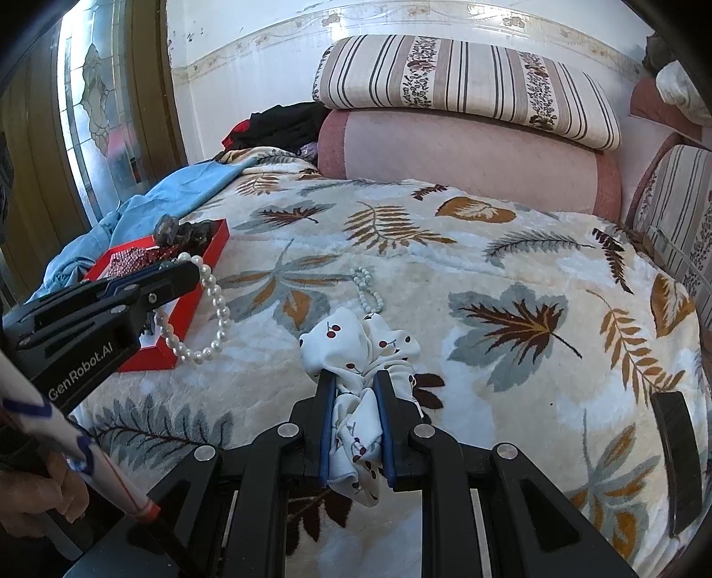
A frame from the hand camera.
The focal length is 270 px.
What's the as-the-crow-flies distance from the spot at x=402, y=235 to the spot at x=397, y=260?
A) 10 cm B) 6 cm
B) 6 cm

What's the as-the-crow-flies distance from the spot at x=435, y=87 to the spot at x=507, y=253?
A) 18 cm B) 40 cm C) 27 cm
B) 40 cm

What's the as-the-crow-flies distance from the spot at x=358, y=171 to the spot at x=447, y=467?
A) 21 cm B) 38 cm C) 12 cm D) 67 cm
D) 67 cm

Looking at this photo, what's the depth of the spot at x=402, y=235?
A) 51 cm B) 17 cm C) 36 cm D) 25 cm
C) 36 cm

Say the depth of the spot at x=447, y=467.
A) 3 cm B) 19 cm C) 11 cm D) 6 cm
D) 6 cm

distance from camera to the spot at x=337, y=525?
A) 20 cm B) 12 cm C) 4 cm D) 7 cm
B) 12 cm

